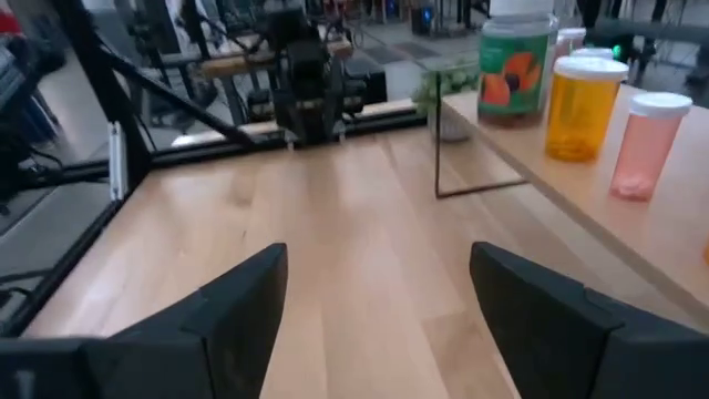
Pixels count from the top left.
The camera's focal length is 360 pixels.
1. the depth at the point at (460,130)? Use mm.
The depth is 641 mm.
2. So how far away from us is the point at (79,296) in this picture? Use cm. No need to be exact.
I'd estimate 42 cm.
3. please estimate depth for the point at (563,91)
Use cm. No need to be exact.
Approximately 25 cm.
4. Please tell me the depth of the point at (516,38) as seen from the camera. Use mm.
I'd estimate 296 mm.
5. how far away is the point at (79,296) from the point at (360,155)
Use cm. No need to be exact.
Just about 46 cm.
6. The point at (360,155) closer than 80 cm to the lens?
yes
